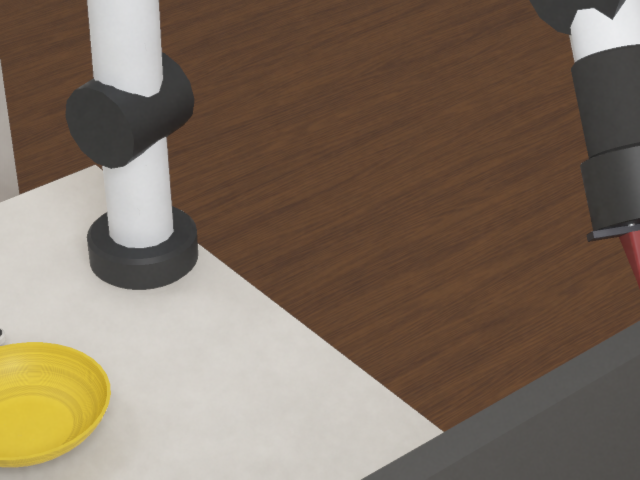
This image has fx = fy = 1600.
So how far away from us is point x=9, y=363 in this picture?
1.35 meters.

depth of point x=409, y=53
3.74 meters.

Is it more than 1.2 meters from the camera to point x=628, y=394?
No.

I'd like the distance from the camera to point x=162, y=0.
3.98 meters.

